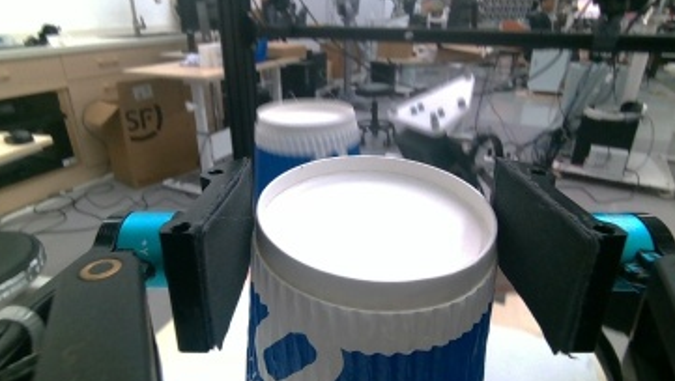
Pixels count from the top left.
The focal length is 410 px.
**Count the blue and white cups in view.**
Two cups

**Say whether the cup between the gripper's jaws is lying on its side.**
No, the cup between the jaws is upright rather than on its side.

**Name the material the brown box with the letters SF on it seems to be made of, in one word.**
Cardboard

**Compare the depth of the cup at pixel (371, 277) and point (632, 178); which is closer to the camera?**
cup at pixel (371, 277)

